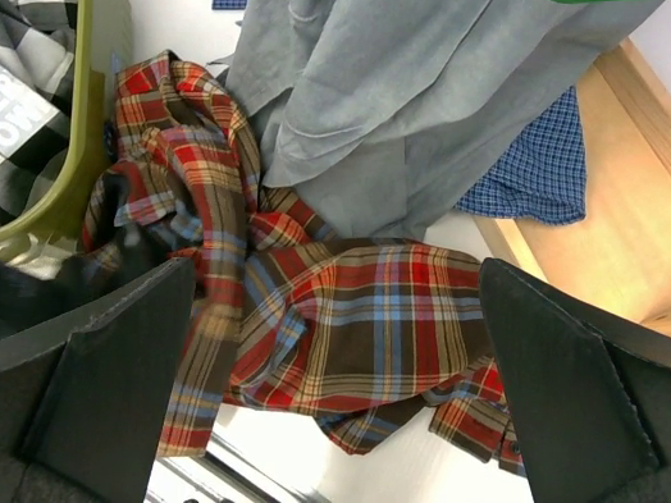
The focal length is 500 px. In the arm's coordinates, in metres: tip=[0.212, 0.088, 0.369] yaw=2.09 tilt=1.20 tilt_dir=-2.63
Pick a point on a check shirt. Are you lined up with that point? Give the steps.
Check shirt: pixel (357, 333)
Spot straight below the gripper: (335, 334)
Gap right in the image ≈ 0.018 m
Gap up in the image ≈ 0.001 m
Image right, in the arm's axes = (cos(yaw), sin(yaw)) = (cos(2.09), sin(2.09)) = (-0.496, 0.868)
Image up, in the arm's axes = (-sin(yaw), cos(yaw)) = (-0.868, -0.496)
Move = gap right * image right + gap up * image up = 0.018 * (-0.496, 0.868) + 0.001 * (-0.868, -0.496) = (-0.010, 0.015) m
Goal = tip + move = (0.212, 0.088) + (-0.010, 0.015) = (0.202, 0.103) m
Distance to move = sqrt((-0.010)^2 + 0.015^2) = 0.018 m
Lined up (within 0.02 m)? 0.018 < 0.02, so yes
